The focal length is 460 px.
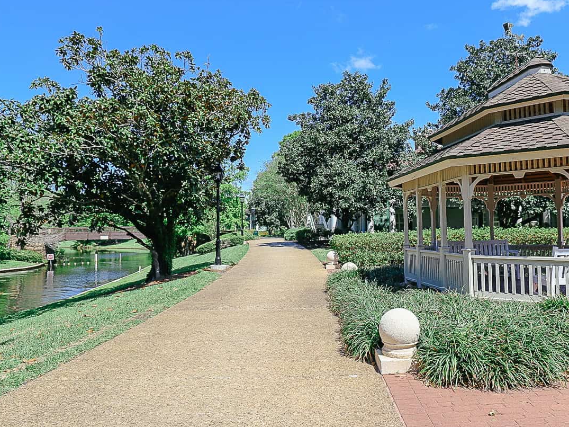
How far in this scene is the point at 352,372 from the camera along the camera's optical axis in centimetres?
600

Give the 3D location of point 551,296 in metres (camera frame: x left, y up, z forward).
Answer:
(-4.50, -1.40, 7.50)

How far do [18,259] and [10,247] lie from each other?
120 centimetres

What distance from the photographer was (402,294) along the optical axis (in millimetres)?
8734

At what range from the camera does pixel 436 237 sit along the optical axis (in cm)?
1369

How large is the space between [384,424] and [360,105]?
1120 inches

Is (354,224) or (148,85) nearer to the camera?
(148,85)

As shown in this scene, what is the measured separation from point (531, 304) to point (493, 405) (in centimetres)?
305

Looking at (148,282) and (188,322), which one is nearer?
(188,322)

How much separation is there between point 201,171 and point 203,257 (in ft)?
50.6

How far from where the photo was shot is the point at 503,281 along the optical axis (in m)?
9.59

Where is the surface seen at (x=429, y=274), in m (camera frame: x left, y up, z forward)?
(-3.37, -1.40, 10.50)

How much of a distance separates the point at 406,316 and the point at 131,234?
53.6ft

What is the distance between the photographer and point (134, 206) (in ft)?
58.8

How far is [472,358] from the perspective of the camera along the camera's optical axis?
537cm

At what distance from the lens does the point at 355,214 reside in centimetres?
2998

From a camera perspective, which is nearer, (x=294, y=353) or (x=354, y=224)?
(x=294, y=353)

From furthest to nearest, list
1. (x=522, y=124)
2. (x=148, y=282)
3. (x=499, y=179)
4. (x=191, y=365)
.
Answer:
1. (x=148, y=282)
2. (x=499, y=179)
3. (x=522, y=124)
4. (x=191, y=365)

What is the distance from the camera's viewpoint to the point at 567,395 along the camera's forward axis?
192 inches

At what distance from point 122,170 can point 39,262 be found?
3061 cm

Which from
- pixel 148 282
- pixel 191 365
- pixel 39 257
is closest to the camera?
pixel 191 365

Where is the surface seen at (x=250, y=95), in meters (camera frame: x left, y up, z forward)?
(1.28, 4.60, 17.99)

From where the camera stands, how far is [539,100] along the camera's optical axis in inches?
356
